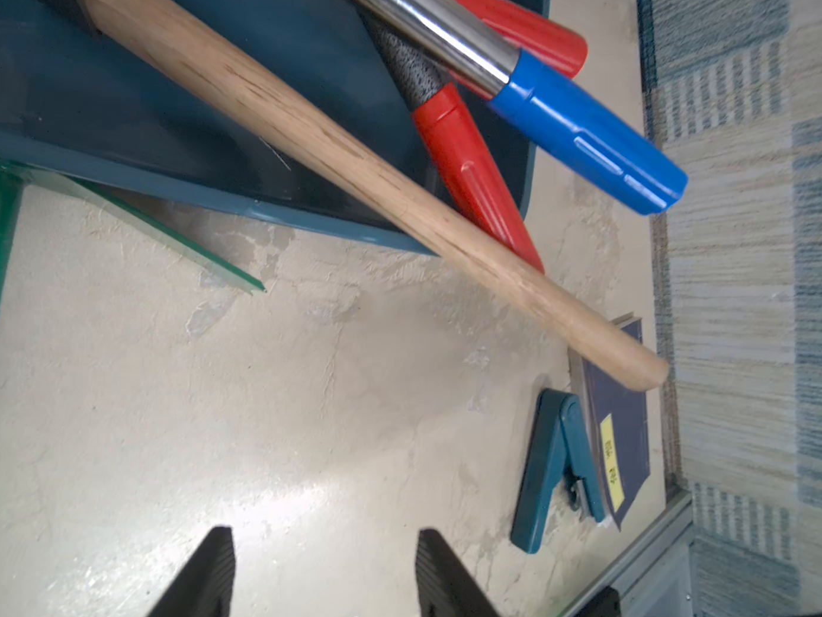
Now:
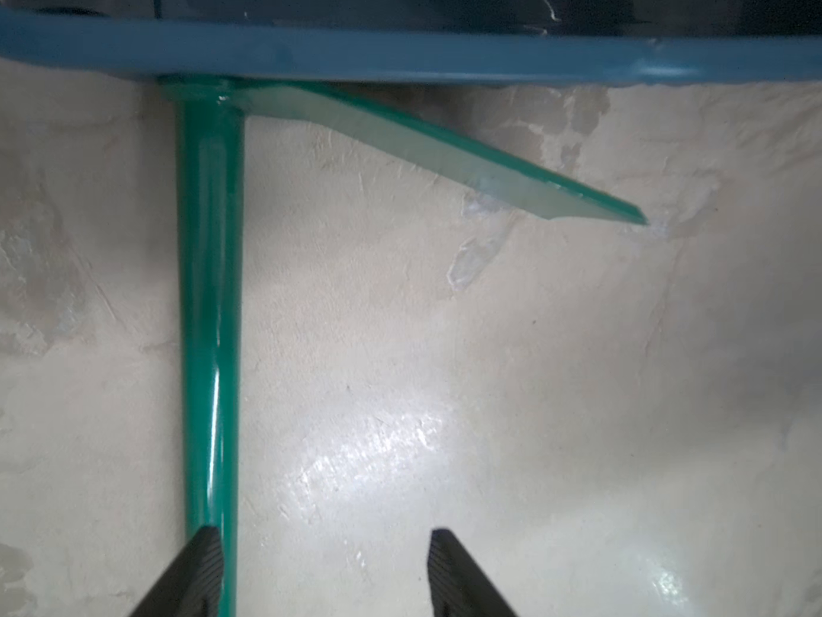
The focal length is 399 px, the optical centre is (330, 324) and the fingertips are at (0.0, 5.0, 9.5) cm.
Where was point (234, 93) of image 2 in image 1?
[14, 167]
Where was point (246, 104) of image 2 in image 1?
[25, 176]
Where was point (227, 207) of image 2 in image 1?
out of view
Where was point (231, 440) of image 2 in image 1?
out of view
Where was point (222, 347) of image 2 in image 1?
out of view
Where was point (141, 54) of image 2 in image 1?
out of view
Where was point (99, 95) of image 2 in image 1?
out of view
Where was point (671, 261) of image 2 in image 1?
[336, 335]
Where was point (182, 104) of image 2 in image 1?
out of view
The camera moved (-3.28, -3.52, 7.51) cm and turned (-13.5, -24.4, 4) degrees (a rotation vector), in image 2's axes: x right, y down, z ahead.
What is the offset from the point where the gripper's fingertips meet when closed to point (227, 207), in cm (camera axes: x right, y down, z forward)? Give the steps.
In image 1: out of view, so can't triangulate
Depth ~ 13.6 cm
Right of the camera ~ -3.5 cm
Down from the camera ~ -3.7 cm
Offset = (right, down, depth) - fingertips = (-3.5, -3.7, 13.6) - (0.0, 5.0, 9.5) = (-3.5, -8.7, 4.1) cm
If I closed now, would that point be between the fingertips? no
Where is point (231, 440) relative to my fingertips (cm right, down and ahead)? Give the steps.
In image 1: out of view, so can't triangulate
Depth ~ 15.7 cm
Right of the camera ~ -3.9 cm
Down from the camera ~ 4.3 cm
Offset = (right, down, depth) - fingertips = (-3.9, 4.3, 15.7) - (0.0, 5.0, 9.5) = (-3.9, -0.7, 6.2) cm
If I closed now, would that point be between the fingertips? no
